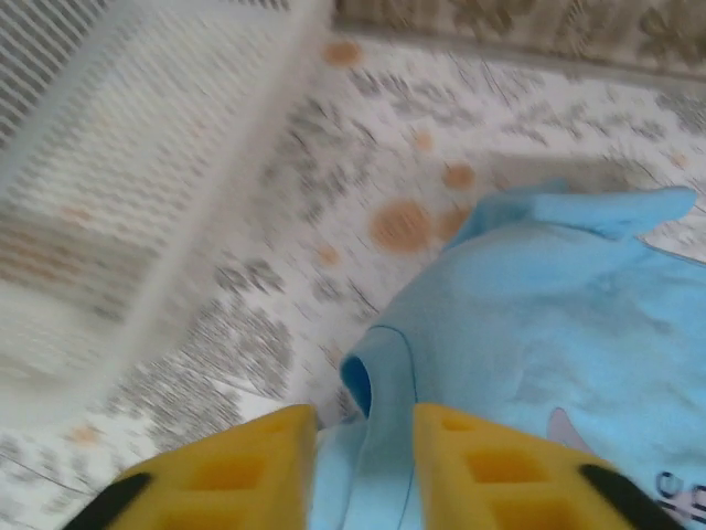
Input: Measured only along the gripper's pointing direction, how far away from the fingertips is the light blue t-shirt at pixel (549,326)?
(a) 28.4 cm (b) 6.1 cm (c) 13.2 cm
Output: (c)
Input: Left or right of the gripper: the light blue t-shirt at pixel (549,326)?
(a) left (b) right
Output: (b)
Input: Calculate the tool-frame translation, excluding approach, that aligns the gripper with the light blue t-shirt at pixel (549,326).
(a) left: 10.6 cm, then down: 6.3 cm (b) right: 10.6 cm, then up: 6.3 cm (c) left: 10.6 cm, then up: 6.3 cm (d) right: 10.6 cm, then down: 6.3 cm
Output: (d)
